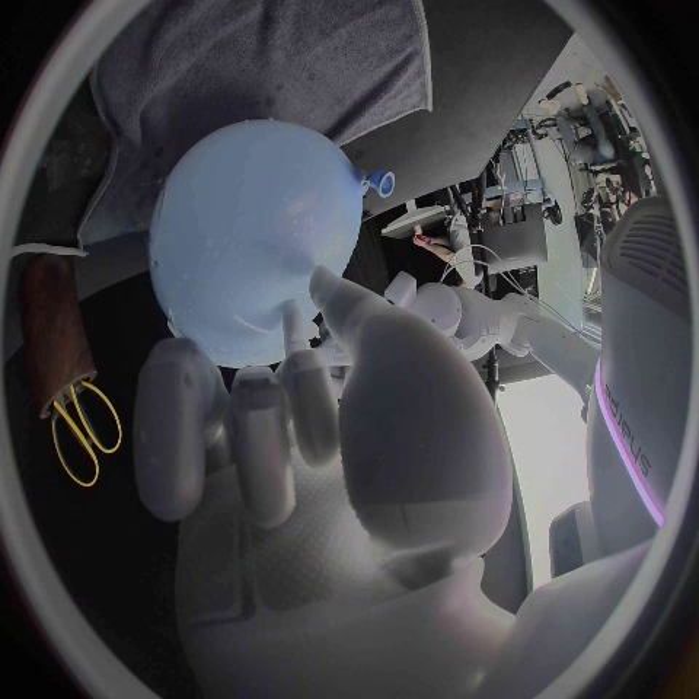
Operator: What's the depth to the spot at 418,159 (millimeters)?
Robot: Roughly 293 millimeters from the viewpoint.
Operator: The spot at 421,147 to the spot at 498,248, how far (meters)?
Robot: It's about 1.20 meters.
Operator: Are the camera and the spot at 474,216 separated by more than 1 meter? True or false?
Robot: false
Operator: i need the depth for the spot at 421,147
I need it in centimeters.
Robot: Close to 25 centimeters.
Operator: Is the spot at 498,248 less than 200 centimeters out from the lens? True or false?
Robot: true
